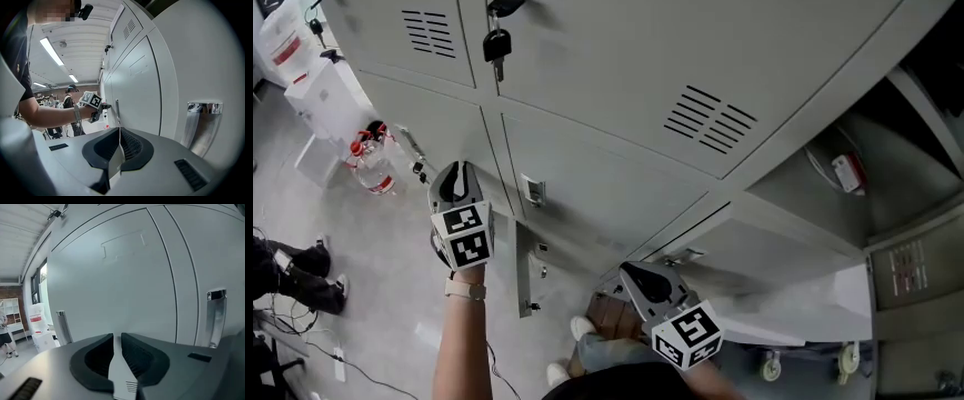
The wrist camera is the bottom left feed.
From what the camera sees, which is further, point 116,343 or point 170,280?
point 116,343

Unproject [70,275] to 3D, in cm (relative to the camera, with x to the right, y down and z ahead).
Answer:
(-9.9, -5.0, 12.1)

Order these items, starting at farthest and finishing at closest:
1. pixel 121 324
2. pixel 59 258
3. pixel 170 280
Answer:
pixel 59 258 > pixel 121 324 > pixel 170 280

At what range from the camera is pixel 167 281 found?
0.080m

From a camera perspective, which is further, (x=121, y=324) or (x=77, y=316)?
(x=77, y=316)

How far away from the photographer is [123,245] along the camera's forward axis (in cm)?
8.7

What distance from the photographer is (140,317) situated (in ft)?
0.312

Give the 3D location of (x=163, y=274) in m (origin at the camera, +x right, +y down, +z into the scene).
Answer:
(0.049, -0.032, 0.080)

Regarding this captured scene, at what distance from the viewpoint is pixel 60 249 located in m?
0.124

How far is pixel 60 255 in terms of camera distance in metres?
0.125

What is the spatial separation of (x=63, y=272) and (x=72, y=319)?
10.2 centimetres

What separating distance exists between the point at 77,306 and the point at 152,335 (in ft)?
0.426

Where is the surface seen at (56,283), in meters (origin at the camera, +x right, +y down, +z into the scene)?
(-0.155, -0.042, 0.138)

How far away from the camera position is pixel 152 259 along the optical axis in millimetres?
81

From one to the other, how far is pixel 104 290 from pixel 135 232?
9.4 cm

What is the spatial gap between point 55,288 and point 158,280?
0.208 meters

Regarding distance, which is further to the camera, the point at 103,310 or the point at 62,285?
the point at 62,285

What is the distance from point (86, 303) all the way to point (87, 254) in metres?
0.083

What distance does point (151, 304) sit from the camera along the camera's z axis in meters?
0.089

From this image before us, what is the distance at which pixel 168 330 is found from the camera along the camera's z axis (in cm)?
8.7

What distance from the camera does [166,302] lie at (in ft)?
0.275

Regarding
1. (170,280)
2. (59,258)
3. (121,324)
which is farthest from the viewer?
(59,258)

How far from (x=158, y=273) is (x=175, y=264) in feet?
0.078
